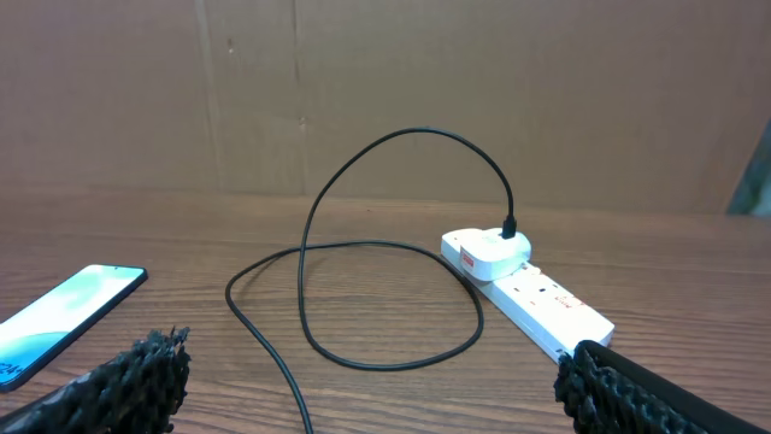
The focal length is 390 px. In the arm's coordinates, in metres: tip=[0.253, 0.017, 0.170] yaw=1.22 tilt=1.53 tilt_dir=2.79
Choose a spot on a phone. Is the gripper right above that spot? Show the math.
Phone: pixel (39, 332)
Where the gripper would land: below the picture
Offset right in the picture ~ -0.303 m
Offset up in the picture ~ 0.190 m
Picture right, in the arm's axes = (cos(yaw), sin(yaw)) = (cos(1.22), sin(1.22)) = (0.344, 0.939)
Picture up, in the arm's axes = (-sin(yaw), cos(yaw)) = (-0.939, 0.344)
Move = offset right * picture right + offset up * picture up = -0.303 * (0.344, 0.939) + 0.190 * (-0.939, 0.344) = (-0.283, -0.219) m
New position = tip + move = (0.253, 0.017) + (-0.283, -0.219) = (-0.030, -0.202) m
Length of the move = sqrt((-0.283)**2 + (-0.219)**2) = 0.358 m
Lined up (within 0.02 m)? 0.358 >= 0.02, so no
